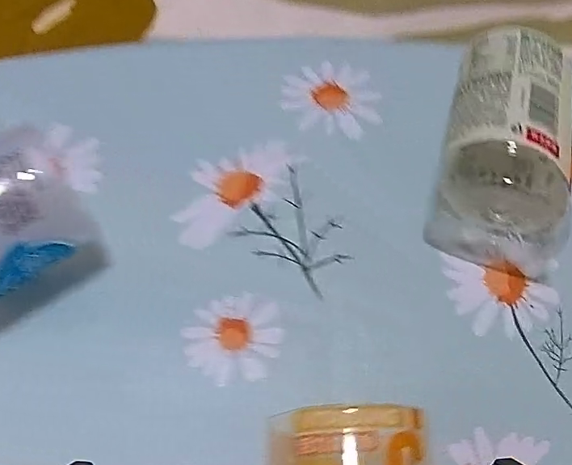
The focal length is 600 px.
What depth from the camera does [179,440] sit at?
0.221m

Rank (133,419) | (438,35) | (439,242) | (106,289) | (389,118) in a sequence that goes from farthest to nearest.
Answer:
(438,35), (389,118), (439,242), (106,289), (133,419)

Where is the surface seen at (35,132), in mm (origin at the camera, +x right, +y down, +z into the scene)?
(-97, -42, 220)

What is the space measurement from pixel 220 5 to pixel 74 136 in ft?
1.047

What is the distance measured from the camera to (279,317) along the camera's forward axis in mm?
248

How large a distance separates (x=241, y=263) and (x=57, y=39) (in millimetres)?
417

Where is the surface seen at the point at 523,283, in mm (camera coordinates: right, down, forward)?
(111, 21, 266)

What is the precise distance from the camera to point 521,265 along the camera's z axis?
27.0 centimetres

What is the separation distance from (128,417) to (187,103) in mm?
158

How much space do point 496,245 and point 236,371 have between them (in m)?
0.134

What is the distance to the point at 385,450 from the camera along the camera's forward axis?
158mm

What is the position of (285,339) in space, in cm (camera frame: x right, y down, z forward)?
(0.0, 4.3, 24.4)

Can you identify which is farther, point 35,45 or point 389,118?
point 35,45

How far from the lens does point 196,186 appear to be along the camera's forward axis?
27.6cm

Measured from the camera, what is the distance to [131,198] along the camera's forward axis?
27.1cm

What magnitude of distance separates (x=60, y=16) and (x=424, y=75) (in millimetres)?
421

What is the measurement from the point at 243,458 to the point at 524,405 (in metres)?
0.122

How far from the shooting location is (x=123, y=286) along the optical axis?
24.9cm

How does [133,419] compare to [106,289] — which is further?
[106,289]

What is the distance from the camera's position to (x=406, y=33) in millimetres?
570

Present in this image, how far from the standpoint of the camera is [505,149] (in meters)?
0.232

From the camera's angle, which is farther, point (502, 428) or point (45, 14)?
point (45, 14)

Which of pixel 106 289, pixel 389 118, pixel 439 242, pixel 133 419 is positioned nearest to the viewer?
pixel 133 419
